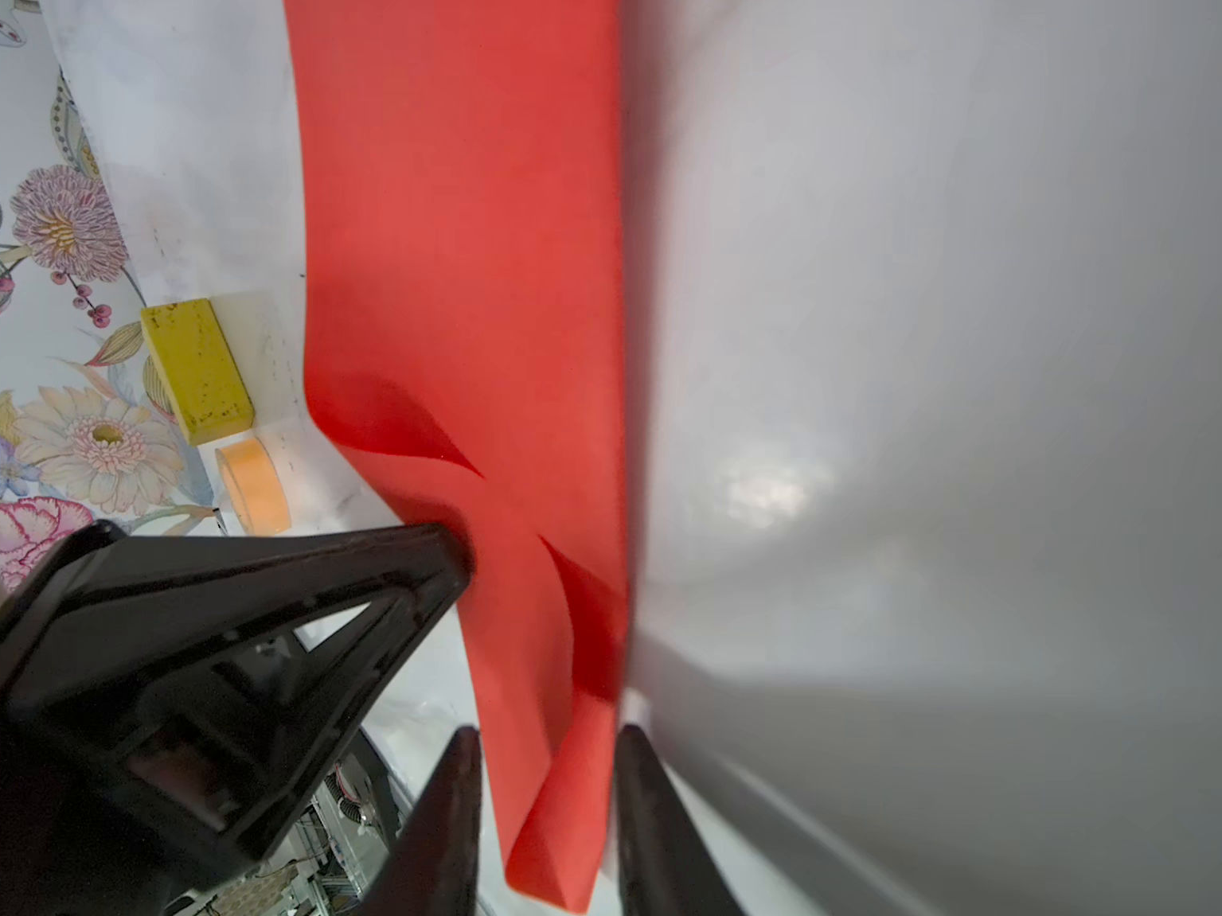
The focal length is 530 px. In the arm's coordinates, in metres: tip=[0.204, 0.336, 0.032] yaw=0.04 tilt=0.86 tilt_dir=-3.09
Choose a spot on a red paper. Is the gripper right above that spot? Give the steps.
Red paper: at (458, 100)
Spot straight below the gripper: (585, 714)
Gap right in the picture ≈ -0.027 m
Gap up in the picture ≈ 0.095 m
Picture right, in the arm's axes = (cos(yaw), sin(yaw)) = (cos(0.04), sin(0.04)) = (0.999, 0.040)
Picture up, in the arm's axes = (-sin(yaw), cos(yaw)) = (-0.040, 0.999)
Move = gap right * picture right + gap up * picture up = -0.027 * (0.999, 0.040) + 0.095 * (-0.040, 0.999) = (-0.031, 0.094) m
Goal = tip + move = (0.204, 0.336) + (-0.031, 0.094) = (0.173, 0.430) m
Length of the move = sqrt((-0.031)^2 + 0.094^2) = 0.099 m
Lined up (within 0.02 m)? 0.099 >= 0.02, so no
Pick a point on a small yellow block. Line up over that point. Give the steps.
Small yellow block: at (213, 408)
Spot straight below the gripper: (585, 714)
Gap right in the picture ≈ -0.237 m
Gap up in the picture ≈ -0.013 m, ignoring height (the point only appears above the landing spot because of the viewpoint)
Picture right, in the arm's axes = (cos(yaw), sin(yaw)) = (cos(0.04), sin(0.04)) = (0.999, 0.040)
Picture up, in the arm's axes = (-sin(yaw), cos(yaw)) = (-0.040, 0.999)
Move = gap right * picture right + gap up * picture up = -0.237 * (0.999, 0.040) + (-0.013) * (-0.040, 0.999) = (-0.236, -0.022) m
Goal = tip + move = (0.204, 0.336) + (-0.236, -0.022) = (-0.032, 0.314) m
Length of the move = sqrt((-0.236)^2 + (-0.022)^2) = 0.237 m
Already lined up (within 0.02 m)? 0.237 >= 0.02, so no
